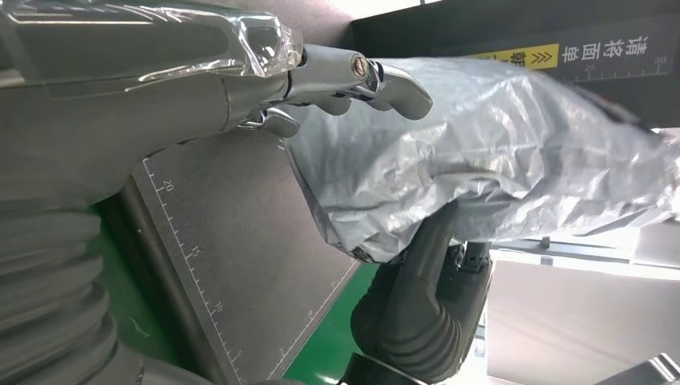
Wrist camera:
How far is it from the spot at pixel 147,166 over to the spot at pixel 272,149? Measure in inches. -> 4.2 in
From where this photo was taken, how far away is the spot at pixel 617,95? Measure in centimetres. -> 25.3 cm
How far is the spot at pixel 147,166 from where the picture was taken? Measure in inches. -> 7.3 in
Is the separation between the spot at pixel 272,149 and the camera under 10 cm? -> no
